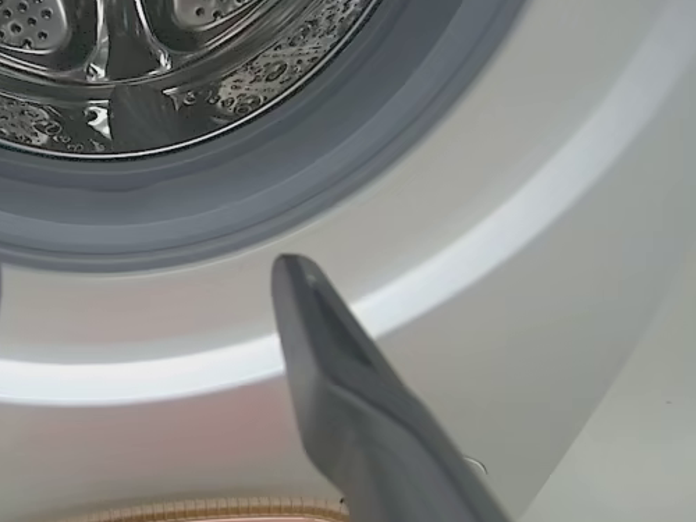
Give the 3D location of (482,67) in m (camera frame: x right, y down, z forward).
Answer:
(0.053, -0.079, 0.298)

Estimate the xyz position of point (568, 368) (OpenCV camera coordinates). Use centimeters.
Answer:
(12.0, 6.0, 43.9)

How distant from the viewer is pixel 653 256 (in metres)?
0.389

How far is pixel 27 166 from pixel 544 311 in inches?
10.69

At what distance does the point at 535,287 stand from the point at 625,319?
0.076 meters

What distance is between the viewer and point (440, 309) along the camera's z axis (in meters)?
0.363

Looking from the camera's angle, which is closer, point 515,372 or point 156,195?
point 156,195

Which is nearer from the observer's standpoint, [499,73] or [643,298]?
[499,73]

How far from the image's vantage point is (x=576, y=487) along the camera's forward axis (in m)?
0.643

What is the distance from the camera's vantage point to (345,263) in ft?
1.145

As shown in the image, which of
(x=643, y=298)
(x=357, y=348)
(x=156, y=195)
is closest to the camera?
(x=357, y=348)

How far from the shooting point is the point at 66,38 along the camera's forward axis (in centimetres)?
55.6

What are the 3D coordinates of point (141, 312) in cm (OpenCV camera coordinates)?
(-10.1, 2.7, 32.8)

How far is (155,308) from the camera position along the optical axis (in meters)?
0.329

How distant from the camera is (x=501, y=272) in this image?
0.358m

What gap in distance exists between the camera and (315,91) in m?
0.311

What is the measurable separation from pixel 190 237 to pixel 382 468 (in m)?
0.245

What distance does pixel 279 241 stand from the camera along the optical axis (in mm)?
327

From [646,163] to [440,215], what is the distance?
0.088m

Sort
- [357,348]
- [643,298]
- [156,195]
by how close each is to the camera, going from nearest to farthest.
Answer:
[357,348] < [156,195] < [643,298]

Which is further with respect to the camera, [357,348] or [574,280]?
[574,280]

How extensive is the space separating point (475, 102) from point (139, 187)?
15.2 centimetres

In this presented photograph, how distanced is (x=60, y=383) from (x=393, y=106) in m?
0.209
